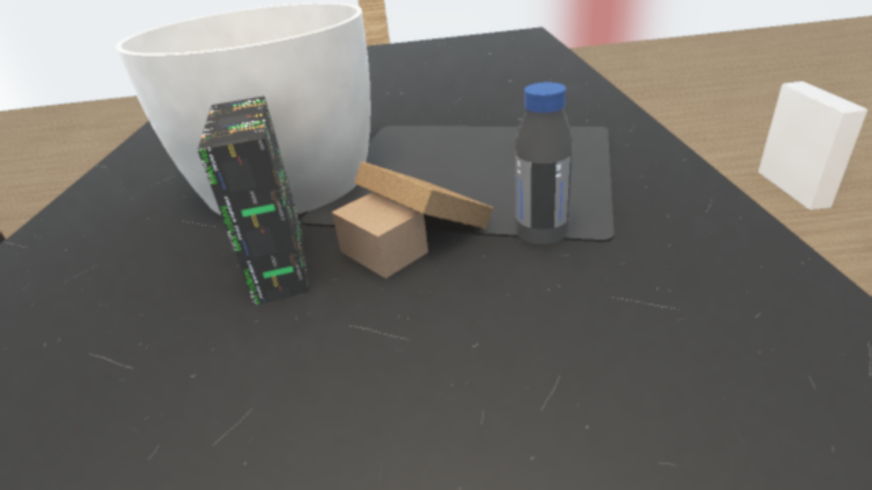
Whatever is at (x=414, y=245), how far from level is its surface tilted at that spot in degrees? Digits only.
90

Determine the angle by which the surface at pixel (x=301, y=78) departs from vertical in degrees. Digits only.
2

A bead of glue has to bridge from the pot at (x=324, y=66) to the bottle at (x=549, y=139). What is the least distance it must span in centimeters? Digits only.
17.0

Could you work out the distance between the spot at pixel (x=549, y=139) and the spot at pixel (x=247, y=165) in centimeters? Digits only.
21.6

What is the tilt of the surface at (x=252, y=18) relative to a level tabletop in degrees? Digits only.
90

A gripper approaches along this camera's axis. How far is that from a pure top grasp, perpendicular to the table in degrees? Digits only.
57

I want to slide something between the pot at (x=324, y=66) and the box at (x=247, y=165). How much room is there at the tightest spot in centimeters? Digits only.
0.7

